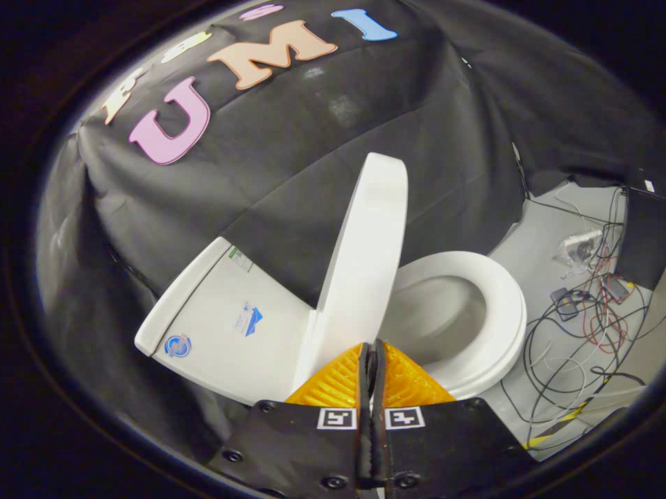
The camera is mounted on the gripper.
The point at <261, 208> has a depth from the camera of sixty-five centimetres.
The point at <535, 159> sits sixty-six centimetres from the camera.
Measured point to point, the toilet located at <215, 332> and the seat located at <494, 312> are forty-five centimetres apart.
